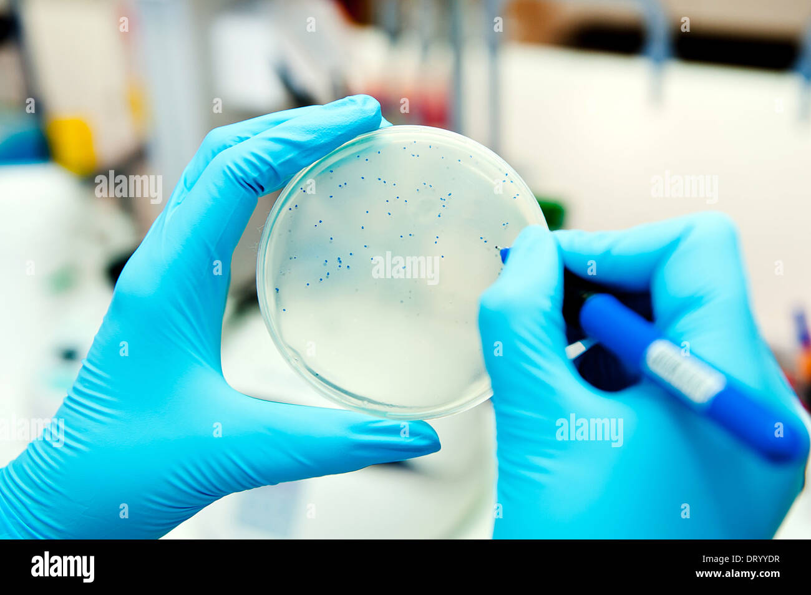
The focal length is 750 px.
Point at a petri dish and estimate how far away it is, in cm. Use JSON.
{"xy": [390, 269], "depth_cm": 25.4}
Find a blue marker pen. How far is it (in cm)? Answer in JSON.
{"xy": [689, 377], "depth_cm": 20.2}
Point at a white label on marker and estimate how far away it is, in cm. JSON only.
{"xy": [684, 372], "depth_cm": 20.3}
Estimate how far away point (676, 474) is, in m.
0.232
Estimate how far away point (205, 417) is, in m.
0.266
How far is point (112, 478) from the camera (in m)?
0.265
